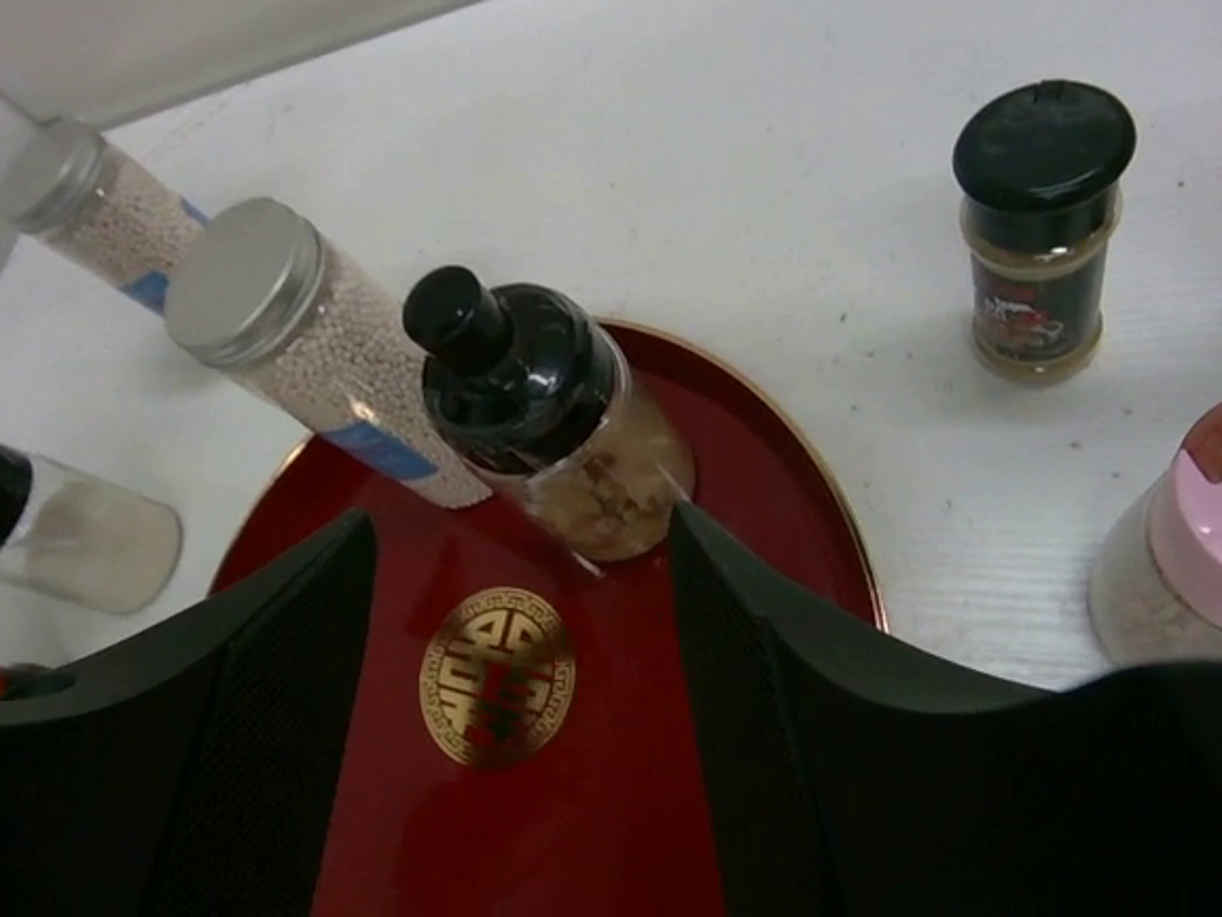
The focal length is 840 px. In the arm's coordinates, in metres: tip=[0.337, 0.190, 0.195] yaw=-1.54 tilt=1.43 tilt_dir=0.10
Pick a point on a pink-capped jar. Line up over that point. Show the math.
Pink-capped jar: at (1159, 566)
Where the gripper would land: (771, 704)
Gap right in the picture ~ 0.109 m
Gap up in the picture ~ 0.005 m
Picture right, in the arm's axes = (cos(yaw), sin(yaw)) = (cos(-1.54), sin(-1.54)) = (0.031, -1.000)
Picture up, in the arm's axes = (-sin(yaw), cos(yaw)) = (1.000, 0.031)
Move = gap right * picture right + gap up * picture up = 0.109 * (0.031, -1.000) + 0.005 * (1.000, 0.031) = (0.008, -0.109) m
Target = tip + move = (0.337, 0.190) + (0.008, -0.109) = (0.345, 0.081) m
Distance to move = sqrt(0.008**2 + (-0.109)**2) = 0.109 m
Already lined up (within 0.02 m)? 0.109 >= 0.02, so no
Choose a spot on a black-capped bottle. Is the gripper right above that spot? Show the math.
Black-capped bottle: at (532, 392)
Where the gripper would land: (771, 704)
Gap right in the picture ~ -0.029 m
Gap up in the picture ~ 0.070 m
Picture right, in the arm's axes = (cos(yaw), sin(yaw)) = (cos(-1.54), sin(-1.54)) = (0.031, -1.000)
Picture up, in the arm's axes = (-sin(yaw), cos(yaw)) = (1.000, 0.031)
Move = gap right * picture right + gap up * picture up = -0.029 * (0.031, -1.000) + 0.070 * (1.000, 0.031) = (0.069, 0.031) m
Target = tip + move = (0.337, 0.190) + (0.069, 0.031) = (0.406, 0.221) m
Distance to move = sqrt(0.069**2 + 0.031**2) = 0.076 m
Lined up (within 0.02 m)? 0.076 >= 0.02, so no
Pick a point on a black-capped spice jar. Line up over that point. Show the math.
Black-capped spice jar: at (1040, 159)
Where the gripper would land: (771, 704)
Gap right in the picture ~ 0.112 m
Gap up in the picture ~ 0.103 m
Picture right, in the arm's axes = (cos(yaw), sin(yaw)) = (cos(-1.54), sin(-1.54)) = (0.031, -1.000)
Picture up, in the arm's axes = (-sin(yaw), cos(yaw)) = (1.000, 0.031)
Move = gap right * picture right + gap up * picture up = 0.112 * (0.031, -1.000) + 0.103 * (1.000, 0.031) = (0.106, -0.109) m
Target = tip + move = (0.337, 0.190) + (0.106, -0.109) = (0.443, 0.081) m
Distance to move = sqrt(0.106**2 + (-0.109)**2) = 0.152 m
Already lined up (within 0.02 m)? 0.152 >= 0.02, so no
